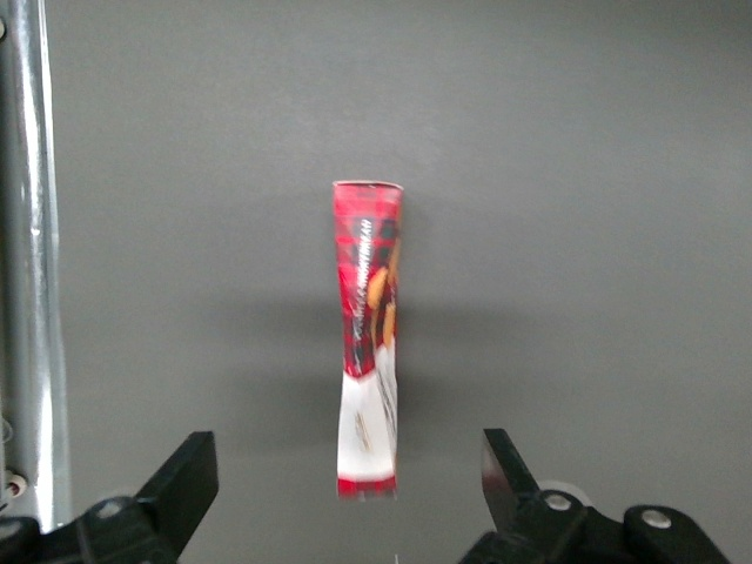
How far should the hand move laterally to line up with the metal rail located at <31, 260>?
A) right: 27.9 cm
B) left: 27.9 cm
B)
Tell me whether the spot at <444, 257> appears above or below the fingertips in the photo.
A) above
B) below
A)
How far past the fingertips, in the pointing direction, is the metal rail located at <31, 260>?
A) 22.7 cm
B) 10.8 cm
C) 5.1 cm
A)
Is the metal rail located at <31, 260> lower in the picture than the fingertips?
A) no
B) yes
A)
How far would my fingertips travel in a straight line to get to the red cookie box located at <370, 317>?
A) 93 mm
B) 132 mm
B)
